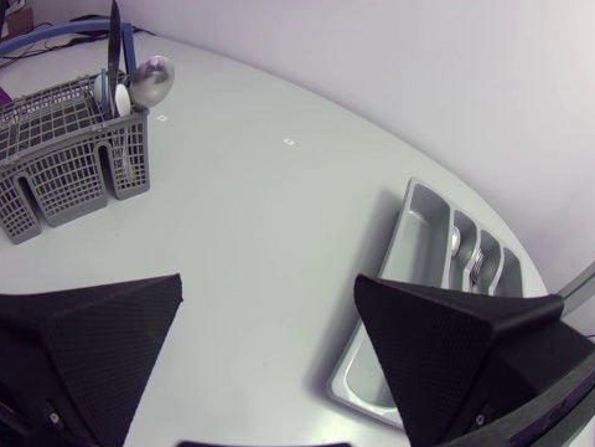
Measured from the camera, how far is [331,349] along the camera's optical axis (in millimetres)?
279

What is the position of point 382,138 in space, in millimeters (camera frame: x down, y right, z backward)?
(-197, 203, -624)

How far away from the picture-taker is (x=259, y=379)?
238mm

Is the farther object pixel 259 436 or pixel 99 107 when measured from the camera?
pixel 99 107

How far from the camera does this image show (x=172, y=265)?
0.283m

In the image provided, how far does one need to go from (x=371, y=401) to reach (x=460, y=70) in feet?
2.144

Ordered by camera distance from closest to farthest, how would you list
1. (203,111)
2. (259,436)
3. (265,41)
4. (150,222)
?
1. (259,436)
2. (150,222)
3. (203,111)
4. (265,41)

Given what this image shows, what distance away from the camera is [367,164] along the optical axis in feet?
1.729

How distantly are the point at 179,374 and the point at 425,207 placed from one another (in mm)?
435

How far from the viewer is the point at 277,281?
1.025ft

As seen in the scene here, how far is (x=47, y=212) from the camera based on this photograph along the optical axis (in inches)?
8.96

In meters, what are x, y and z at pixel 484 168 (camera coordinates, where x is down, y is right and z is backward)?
(-0.134, 0.490, -0.608)

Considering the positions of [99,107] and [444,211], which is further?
[444,211]

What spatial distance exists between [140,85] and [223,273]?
0.214 metres

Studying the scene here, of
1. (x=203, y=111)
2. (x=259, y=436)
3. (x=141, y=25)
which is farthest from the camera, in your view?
(x=141, y=25)

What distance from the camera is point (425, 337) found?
0.062 meters

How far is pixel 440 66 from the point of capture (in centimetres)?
51.1

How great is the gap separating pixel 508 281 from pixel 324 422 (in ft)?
1.319

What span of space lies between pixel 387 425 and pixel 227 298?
0.743 feet

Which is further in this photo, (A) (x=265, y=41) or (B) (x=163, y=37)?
(B) (x=163, y=37)

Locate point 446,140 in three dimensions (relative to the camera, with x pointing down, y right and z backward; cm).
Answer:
(-20.0, 38.0, -61.7)

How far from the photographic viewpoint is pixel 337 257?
36.0 cm

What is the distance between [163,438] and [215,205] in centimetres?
28.1
